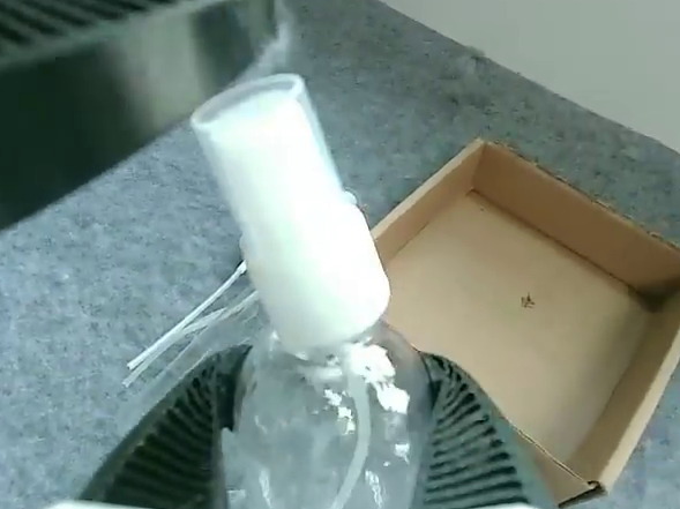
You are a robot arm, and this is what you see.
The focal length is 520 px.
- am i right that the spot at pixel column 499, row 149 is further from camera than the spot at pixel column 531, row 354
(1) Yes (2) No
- (1) Yes
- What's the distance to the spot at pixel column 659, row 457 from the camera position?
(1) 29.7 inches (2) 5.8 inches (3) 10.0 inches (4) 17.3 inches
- (3) 10.0 inches
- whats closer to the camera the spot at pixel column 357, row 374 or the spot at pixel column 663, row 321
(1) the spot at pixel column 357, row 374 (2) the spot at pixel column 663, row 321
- (1) the spot at pixel column 357, row 374
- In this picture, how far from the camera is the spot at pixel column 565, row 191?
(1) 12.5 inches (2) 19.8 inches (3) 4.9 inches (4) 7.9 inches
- (1) 12.5 inches
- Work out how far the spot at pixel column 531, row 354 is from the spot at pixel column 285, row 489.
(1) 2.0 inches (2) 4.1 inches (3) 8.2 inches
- (3) 8.2 inches
